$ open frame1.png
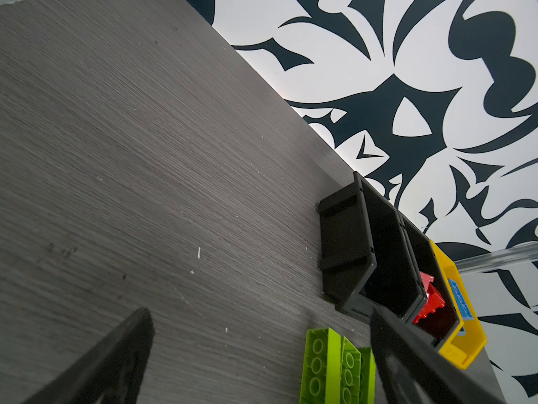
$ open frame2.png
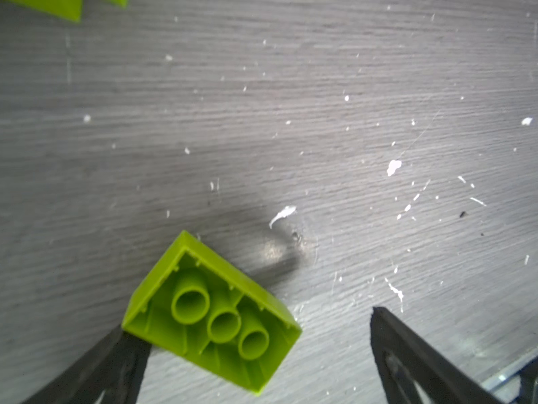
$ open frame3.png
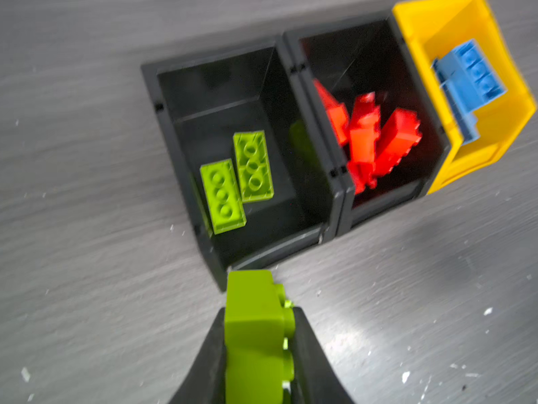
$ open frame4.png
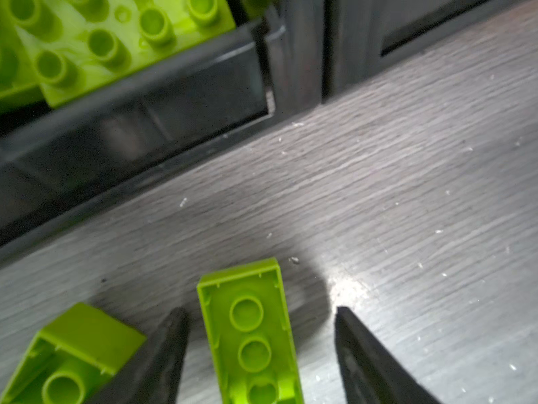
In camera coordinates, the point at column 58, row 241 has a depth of nine centimetres.
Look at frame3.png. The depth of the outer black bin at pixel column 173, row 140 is sixteen centimetres.
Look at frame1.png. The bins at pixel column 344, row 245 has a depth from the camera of thirty-one centimetres.
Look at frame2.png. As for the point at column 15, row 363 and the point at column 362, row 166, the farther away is the point at column 362, row 166.
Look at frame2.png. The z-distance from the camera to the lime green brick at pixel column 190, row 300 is eight centimetres.
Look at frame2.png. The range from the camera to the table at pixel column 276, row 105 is ten centimetres.
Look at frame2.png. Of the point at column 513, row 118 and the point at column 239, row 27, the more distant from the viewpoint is the point at column 513, row 118.
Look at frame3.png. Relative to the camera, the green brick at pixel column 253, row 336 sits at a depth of eight centimetres.
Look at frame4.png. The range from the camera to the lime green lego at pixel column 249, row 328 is eight centimetres.
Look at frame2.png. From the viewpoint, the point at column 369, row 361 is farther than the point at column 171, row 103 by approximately seven centimetres.
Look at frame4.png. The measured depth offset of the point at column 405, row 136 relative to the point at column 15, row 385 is three centimetres.
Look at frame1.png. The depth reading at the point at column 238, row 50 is forty-seven centimetres.
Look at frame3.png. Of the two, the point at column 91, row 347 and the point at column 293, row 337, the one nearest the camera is the point at column 293, row 337.
